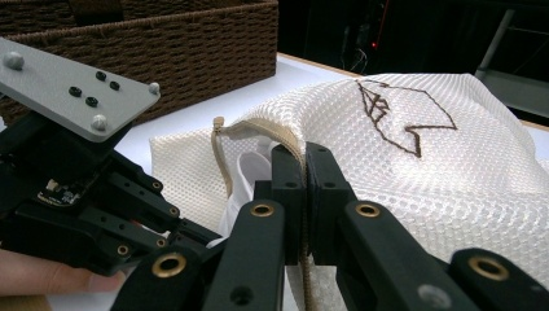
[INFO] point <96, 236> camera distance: 5 inches
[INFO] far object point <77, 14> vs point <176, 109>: point <77, 14>
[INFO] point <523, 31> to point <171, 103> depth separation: 34 inches
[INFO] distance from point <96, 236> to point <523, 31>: 69 inches
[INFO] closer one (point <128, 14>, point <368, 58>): point <128, 14>
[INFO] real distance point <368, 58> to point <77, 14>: 68 inches
